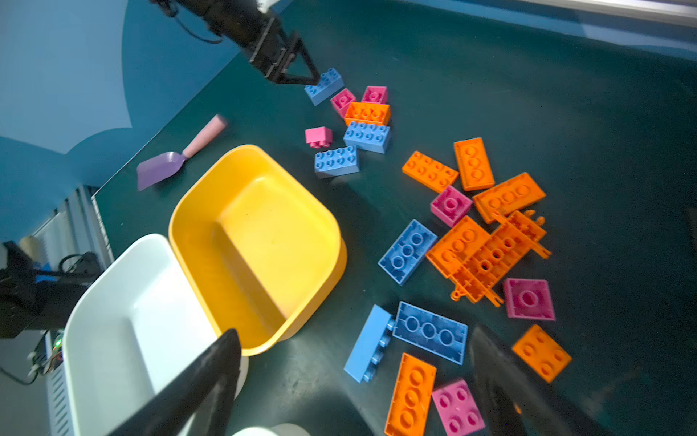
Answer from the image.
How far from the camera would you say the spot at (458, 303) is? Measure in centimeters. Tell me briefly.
The distance between the lens and the spot at (458, 303) is 25.5 centimeters.

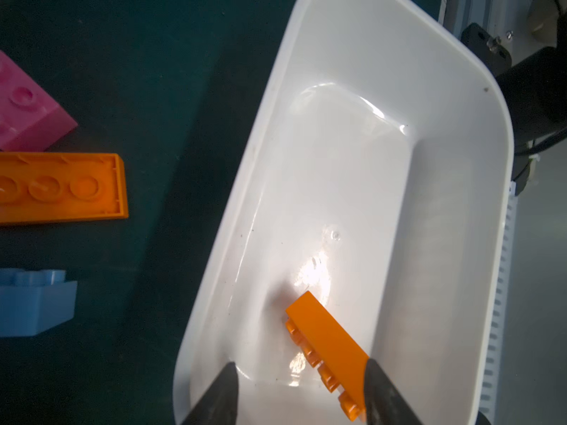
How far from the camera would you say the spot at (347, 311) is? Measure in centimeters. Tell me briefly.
The distance between the lens and the spot at (347, 311) is 16.8 centimeters.

